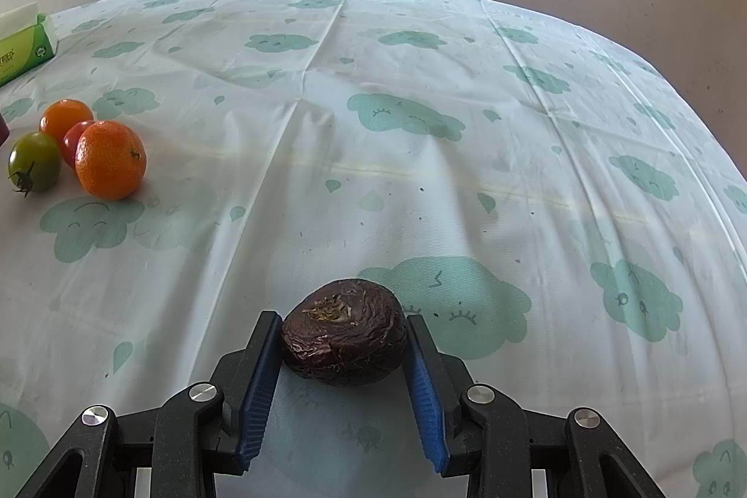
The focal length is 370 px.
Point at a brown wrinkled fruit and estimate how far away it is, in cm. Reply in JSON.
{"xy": [346, 334], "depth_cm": 10.0}
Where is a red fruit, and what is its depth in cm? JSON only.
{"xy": [69, 141], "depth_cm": 16.4}
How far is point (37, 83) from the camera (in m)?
0.275
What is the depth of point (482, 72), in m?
0.267
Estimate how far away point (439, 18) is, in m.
0.354
